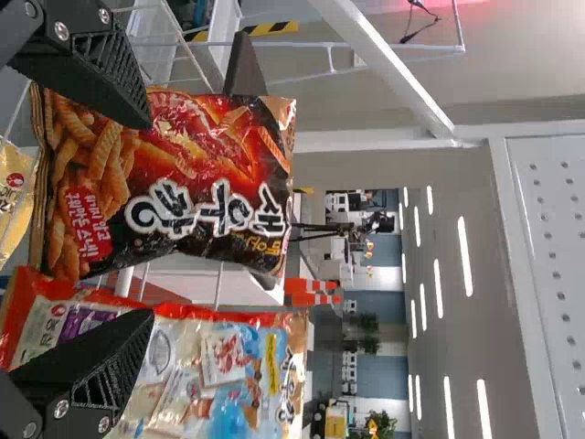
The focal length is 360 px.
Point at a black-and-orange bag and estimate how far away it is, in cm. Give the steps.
Location: (192, 174)
Edge pixels: (157, 257), (164, 91)
Size in pixels = sqrt((164 - 157)^2 + (257 - 91)^2) = 166 px
Physical size: about 11.8 cm
Distance = focal length * physical size / size in pixels = 360 * 11.8 / 166 = 25.6 cm
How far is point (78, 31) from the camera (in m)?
0.10
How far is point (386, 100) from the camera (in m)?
1.78
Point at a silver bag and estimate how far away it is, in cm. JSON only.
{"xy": [219, 366], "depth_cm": 25.4}
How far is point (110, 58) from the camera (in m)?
0.12
